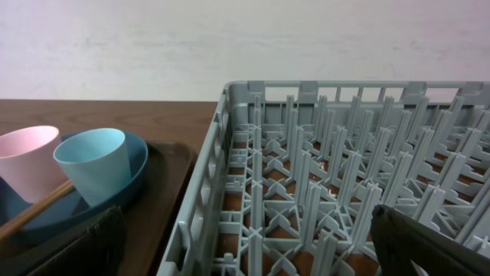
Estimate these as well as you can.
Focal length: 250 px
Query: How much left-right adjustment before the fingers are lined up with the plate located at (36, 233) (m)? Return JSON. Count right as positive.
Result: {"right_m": -0.205}
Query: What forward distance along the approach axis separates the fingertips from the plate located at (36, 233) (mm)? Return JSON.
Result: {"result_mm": 109}
